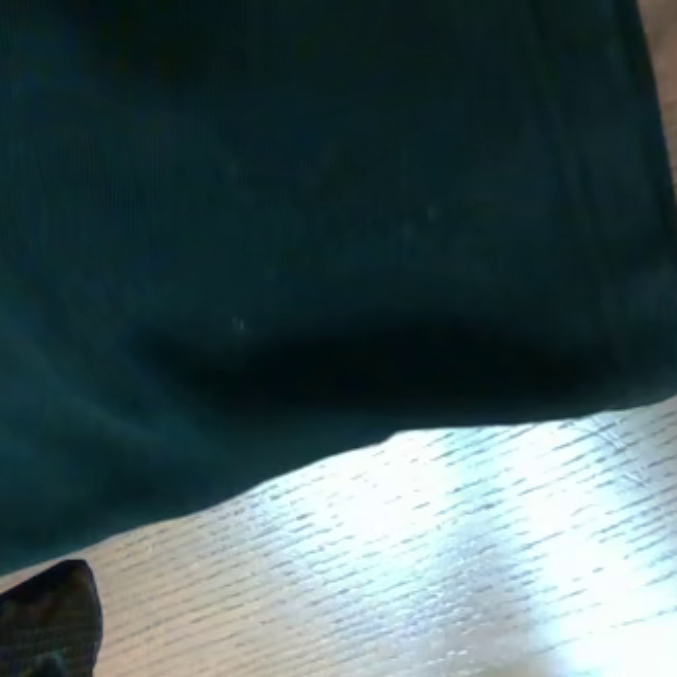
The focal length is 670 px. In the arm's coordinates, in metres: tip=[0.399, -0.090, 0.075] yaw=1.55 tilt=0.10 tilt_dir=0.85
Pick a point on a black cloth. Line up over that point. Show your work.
Black cloth: pixel (192, 239)
Where the gripper would land: (398, 344)
Offset right in the picture ~ -0.048 m
Offset up in the picture ~ 0.029 m
Picture right, in the arm's axes = (cos(yaw), sin(yaw)) = (cos(1.55), sin(1.55)) = (0.021, 1.000)
Picture up, in the arm's axes = (-sin(yaw), cos(yaw)) = (-1.000, 0.021)
Move = offset right * picture right + offset up * picture up = -0.048 * (0.021, 1.000) + 0.029 * (-1.000, 0.021) = (-0.030, -0.047) m
Goal = tip + move = (0.399, -0.090) + (-0.030, -0.047) = (0.369, -0.137) m
Length of the move = sqrt((-0.030)**2 + (-0.047)**2) = 0.056 m
Lined up to begin with (within 0.02 m)? 0.056 >= 0.02, so no
